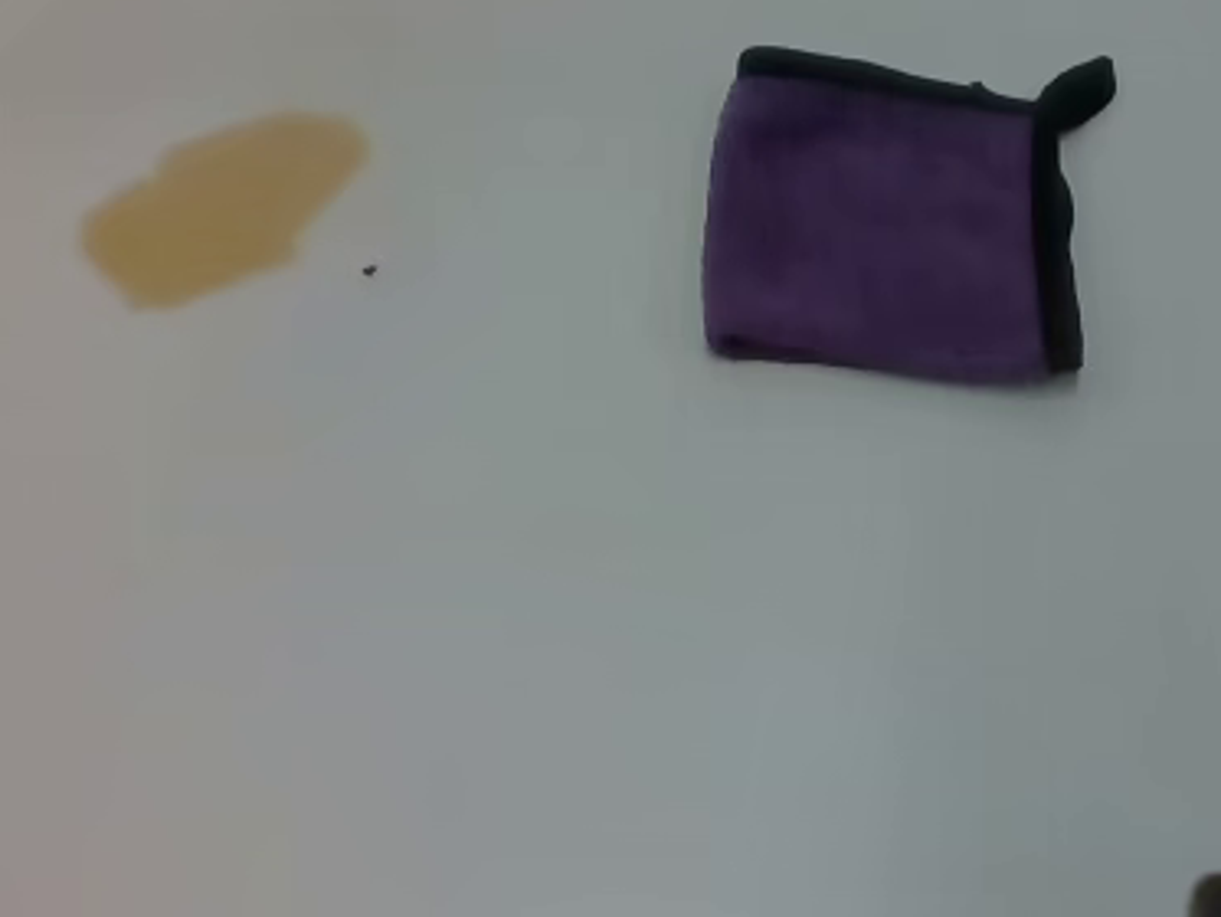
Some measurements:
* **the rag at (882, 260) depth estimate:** 59.8 cm
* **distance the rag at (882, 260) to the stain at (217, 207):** 20.1 cm
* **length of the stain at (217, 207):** 8.7 cm
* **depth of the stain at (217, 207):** 60.4 cm
